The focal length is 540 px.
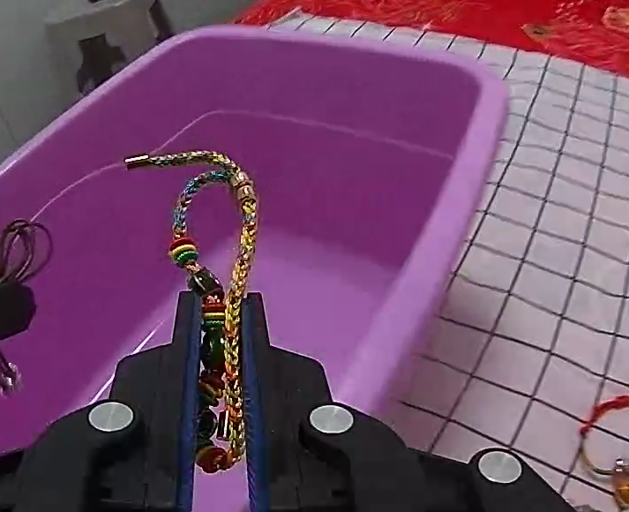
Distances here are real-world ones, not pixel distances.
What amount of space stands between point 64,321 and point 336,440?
0.323 meters

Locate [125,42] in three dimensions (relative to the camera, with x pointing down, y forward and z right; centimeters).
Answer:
(-55.7, 128.2, -48.6)

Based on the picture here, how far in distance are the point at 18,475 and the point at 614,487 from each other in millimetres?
358

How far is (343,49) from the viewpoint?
331 mm

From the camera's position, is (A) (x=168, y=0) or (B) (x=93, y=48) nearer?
(B) (x=93, y=48)

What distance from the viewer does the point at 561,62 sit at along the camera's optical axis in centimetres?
62.4

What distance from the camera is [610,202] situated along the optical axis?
460 mm

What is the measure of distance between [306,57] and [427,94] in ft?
0.289

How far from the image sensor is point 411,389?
0.368m

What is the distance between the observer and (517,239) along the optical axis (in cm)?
44.5

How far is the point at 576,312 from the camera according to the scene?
38.9cm

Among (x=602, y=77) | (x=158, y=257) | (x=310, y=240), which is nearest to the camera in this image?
(x=158, y=257)

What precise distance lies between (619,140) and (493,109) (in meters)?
0.353

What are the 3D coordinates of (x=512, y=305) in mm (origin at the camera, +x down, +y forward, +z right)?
(41, 402, 154)

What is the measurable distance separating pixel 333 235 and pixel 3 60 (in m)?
1.457

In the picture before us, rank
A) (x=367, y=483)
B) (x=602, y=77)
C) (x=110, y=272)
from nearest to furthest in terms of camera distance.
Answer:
1. (x=367, y=483)
2. (x=110, y=272)
3. (x=602, y=77)

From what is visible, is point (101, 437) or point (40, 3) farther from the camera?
point (40, 3)

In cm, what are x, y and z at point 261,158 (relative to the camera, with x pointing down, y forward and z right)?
(-7.8, 42.9, -4.2)

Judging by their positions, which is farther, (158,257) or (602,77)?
(602,77)

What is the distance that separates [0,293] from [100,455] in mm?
116

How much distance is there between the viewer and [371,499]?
0.069m

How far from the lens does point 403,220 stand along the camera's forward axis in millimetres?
393

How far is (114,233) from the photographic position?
1.210ft
